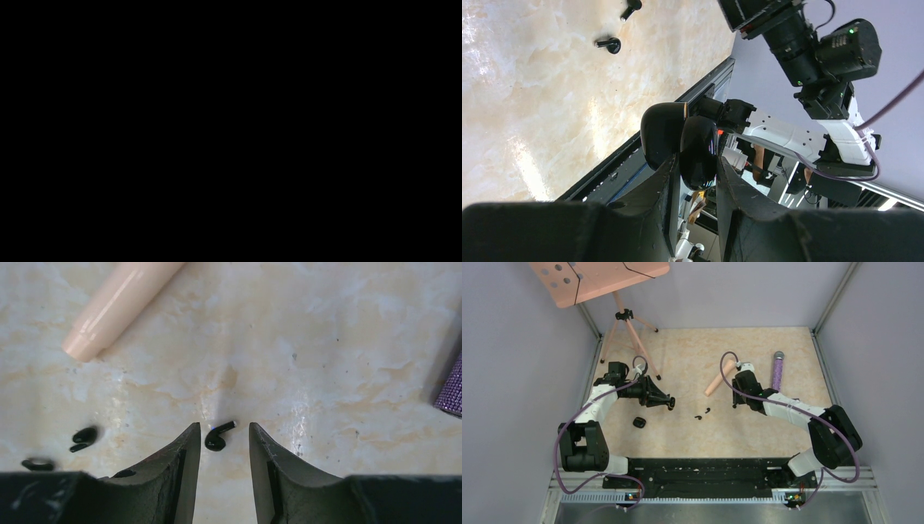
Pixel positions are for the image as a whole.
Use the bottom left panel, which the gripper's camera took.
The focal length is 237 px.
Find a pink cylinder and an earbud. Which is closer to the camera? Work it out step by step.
Pink cylinder: at (117, 305), depth ≈ 17.5 cm
Earbud: at (215, 439), depth ≈ 20.5 cm
Depths: 17.5 < 20.5
Closer: pink cylinder
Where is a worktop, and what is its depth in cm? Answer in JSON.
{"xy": [326, 343], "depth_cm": 19.4}
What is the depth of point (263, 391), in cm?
20.1
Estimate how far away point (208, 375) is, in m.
0.202
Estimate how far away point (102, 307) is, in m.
0.174
